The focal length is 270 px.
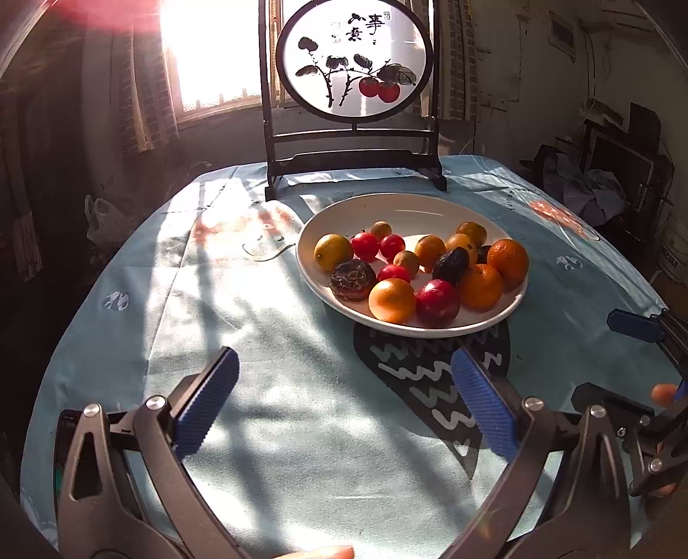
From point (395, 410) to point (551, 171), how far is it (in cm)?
128.3

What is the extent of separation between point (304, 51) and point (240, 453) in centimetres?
60.7

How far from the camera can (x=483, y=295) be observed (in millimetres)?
212

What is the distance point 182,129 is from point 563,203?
1688mm

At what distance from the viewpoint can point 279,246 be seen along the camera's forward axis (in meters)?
0.33

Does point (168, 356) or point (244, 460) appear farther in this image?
point (168, 356)

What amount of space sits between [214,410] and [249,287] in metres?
0.20

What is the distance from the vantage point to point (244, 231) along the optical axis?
0.36 m

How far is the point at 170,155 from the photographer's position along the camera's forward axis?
952 millimetres

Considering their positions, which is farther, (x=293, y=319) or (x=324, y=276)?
(x=324, y=276)

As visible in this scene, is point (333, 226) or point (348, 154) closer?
point (333, 226)

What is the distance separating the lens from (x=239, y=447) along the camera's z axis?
143 mm

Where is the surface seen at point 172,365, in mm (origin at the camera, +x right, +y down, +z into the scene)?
(-154, 83, 190)

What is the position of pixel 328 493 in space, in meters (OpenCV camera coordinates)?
(-0.010, 0.137, 0.121)

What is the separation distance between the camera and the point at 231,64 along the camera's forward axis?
0.79 m

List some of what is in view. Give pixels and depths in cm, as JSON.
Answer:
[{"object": "round table", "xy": [129, 301], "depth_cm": 24.2}, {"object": "white plate", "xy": [430, 210], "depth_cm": 36.5}, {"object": "round painted screen", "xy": [354, 56], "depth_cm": 38.2}]

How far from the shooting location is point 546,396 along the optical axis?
155 millimetres

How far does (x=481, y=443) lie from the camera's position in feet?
0.46
